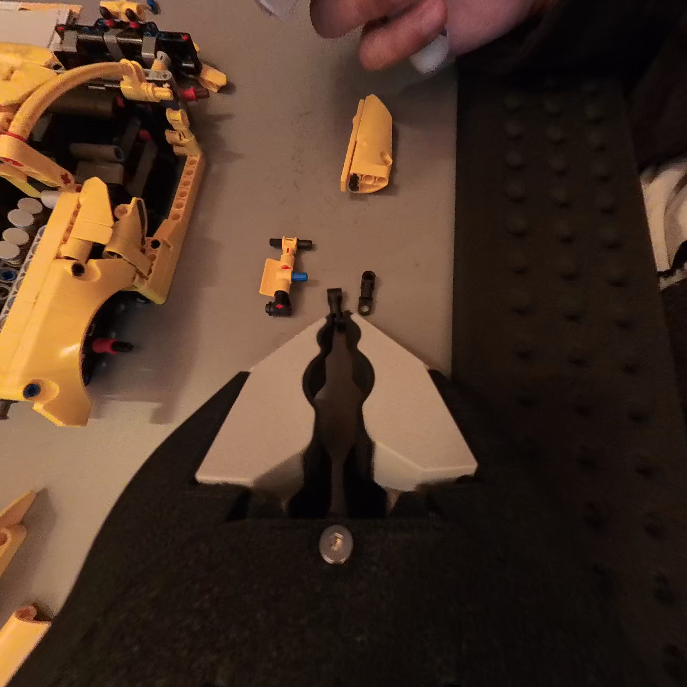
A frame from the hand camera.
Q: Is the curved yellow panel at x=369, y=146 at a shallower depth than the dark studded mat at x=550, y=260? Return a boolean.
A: False
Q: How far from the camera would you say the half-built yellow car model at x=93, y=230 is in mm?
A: 118 millimeters.
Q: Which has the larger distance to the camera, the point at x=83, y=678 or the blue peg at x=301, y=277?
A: The blue peg at x=301, y=277.
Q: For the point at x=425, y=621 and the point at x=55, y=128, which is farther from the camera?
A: The point at x=55, y=128.
